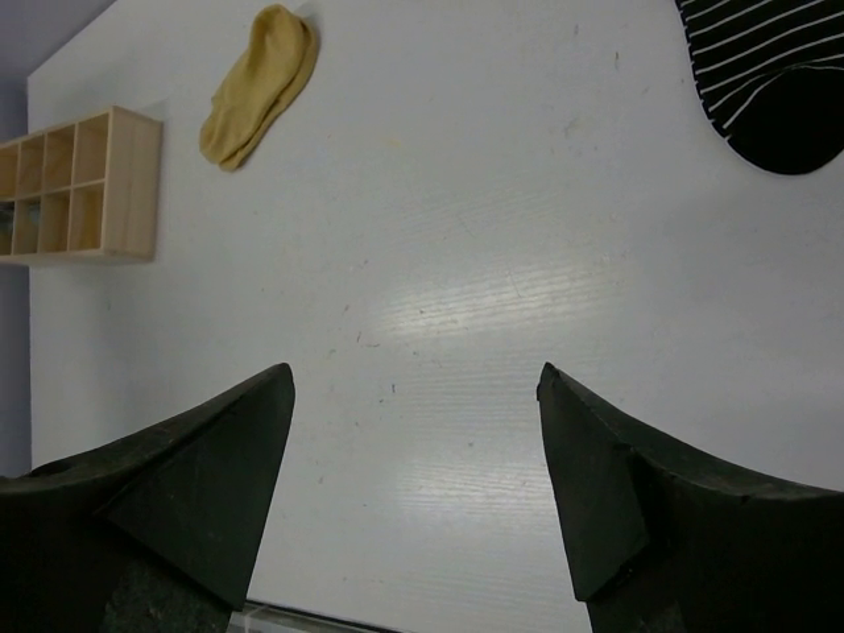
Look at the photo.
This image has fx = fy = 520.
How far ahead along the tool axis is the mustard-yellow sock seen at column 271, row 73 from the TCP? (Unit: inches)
15.3 in
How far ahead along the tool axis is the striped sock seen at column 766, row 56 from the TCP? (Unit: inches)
7.9 in
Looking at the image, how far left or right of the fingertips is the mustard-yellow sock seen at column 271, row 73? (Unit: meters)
left by 0.146 m
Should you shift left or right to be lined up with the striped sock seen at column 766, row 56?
right
